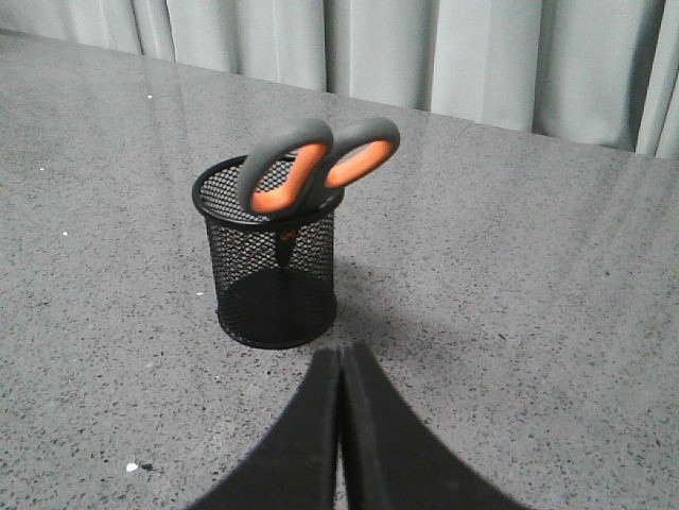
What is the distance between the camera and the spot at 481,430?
Roughly 0.28 m
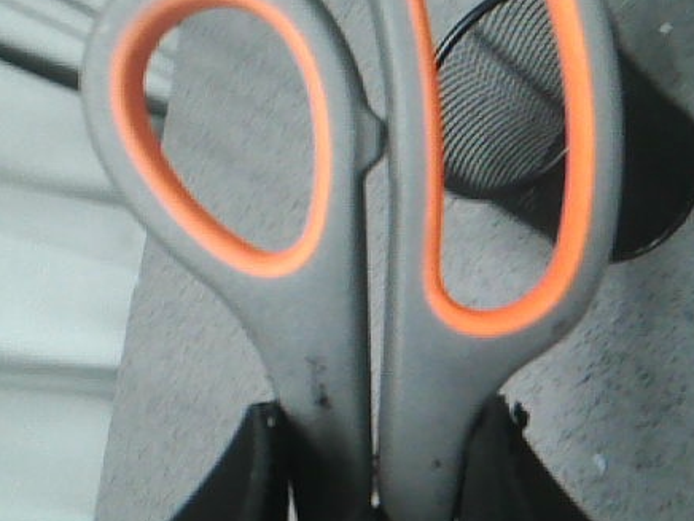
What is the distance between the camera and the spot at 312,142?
Roughly 0.53 m
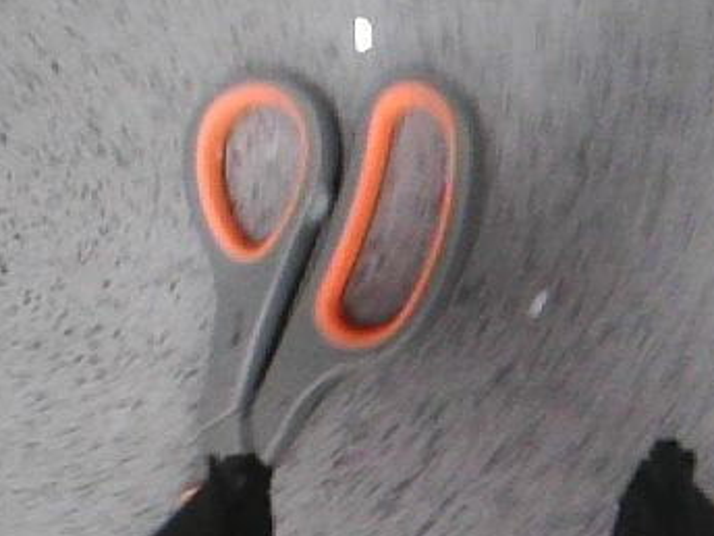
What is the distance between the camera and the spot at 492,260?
Roughly 0.24 m
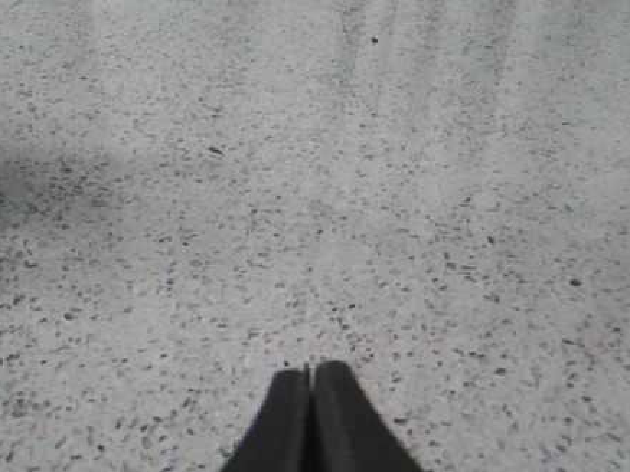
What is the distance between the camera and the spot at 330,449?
Roughly 0.09 m
